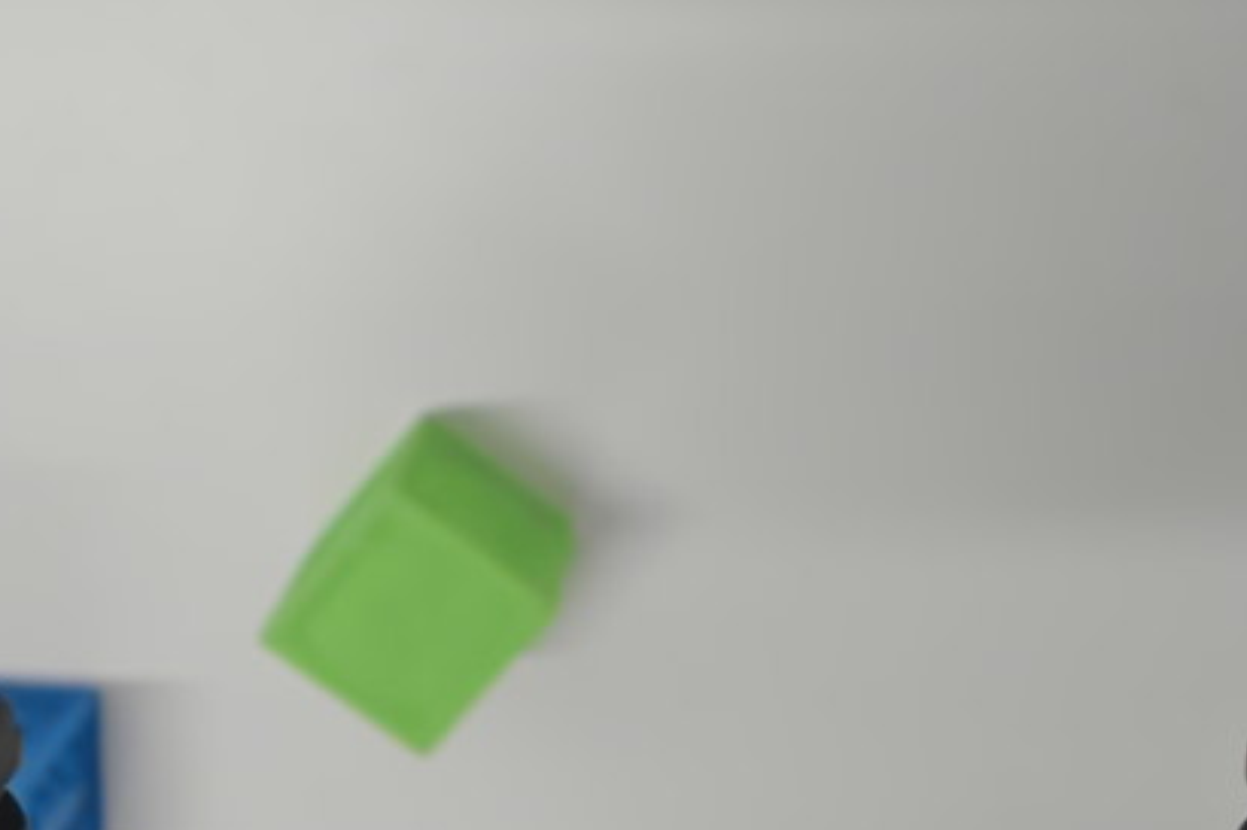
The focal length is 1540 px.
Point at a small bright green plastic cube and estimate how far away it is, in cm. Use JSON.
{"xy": [424, 582], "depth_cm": 38.4}
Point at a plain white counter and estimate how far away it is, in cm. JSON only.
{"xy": [947, 62], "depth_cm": 40.1}
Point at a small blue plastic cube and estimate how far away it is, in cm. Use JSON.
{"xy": [50, 791], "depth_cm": 42.0}
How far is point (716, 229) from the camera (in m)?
0.413
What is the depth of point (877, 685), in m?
0.448
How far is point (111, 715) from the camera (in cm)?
45.4
